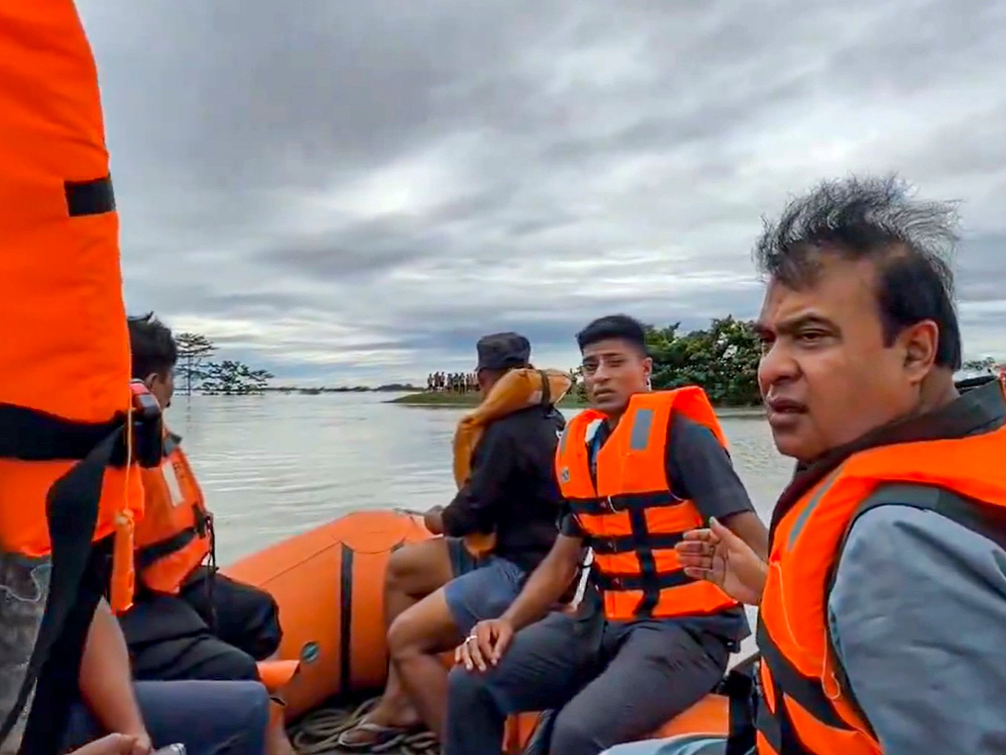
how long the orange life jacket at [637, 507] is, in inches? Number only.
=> 20.7
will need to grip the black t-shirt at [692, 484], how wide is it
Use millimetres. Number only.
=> 535
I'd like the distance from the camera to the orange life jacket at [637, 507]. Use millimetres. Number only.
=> 2931
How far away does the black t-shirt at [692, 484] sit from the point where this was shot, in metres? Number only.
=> 2.890
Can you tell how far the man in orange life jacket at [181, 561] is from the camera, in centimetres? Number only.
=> 285.7
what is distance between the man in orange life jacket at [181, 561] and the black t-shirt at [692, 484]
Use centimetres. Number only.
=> 121.5
